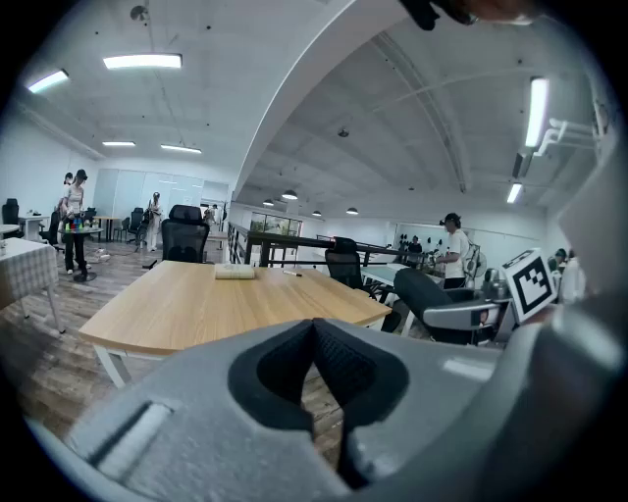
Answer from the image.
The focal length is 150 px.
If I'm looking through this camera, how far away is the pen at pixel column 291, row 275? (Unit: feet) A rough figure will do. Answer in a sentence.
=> That's 3 ft.
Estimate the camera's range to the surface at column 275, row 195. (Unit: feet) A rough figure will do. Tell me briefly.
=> 21 ft.
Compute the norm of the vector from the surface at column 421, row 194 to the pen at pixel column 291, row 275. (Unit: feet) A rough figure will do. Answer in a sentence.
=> It comes to 22 ft.
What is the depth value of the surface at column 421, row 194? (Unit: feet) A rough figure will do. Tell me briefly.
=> 17 ft or so.
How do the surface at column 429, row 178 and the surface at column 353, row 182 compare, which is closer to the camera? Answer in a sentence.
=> The closer one is the surface at column 429, row 178.
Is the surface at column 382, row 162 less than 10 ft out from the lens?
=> No
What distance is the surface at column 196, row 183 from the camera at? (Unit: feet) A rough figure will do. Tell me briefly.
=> About 12 ft.
